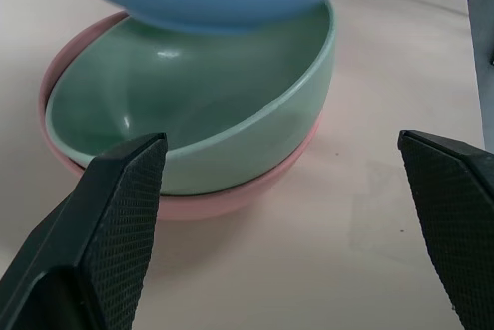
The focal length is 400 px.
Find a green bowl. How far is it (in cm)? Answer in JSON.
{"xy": [192, 109], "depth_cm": 23.1}
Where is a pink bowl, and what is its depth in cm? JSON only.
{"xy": [219, 204], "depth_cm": 15.6}
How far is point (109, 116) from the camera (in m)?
0.209
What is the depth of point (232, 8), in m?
0.145
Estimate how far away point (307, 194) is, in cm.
20.6
